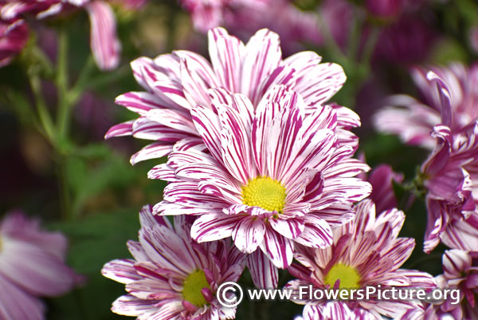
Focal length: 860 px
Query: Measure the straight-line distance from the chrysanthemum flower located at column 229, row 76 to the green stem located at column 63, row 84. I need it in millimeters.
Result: roughly 125 millimeters
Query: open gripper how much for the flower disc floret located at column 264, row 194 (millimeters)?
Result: Best guess: 13 millimeters.
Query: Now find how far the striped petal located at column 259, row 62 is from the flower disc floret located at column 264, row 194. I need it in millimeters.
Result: Roughly 45 millimeters.
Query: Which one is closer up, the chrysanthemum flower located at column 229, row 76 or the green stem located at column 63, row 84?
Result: The closer one is the chrysanthemum flower.
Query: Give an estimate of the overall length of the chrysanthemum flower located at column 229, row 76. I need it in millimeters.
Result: Roughly 72 millimeters.
